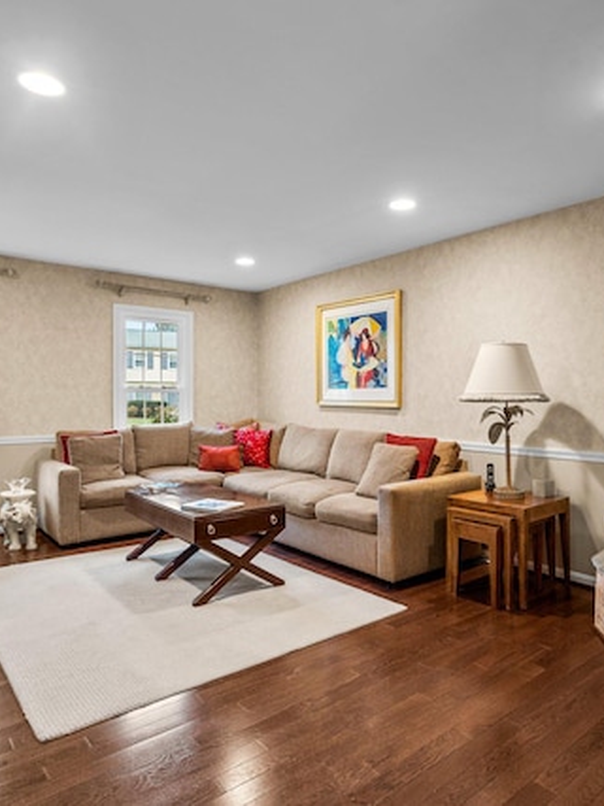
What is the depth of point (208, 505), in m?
3.627
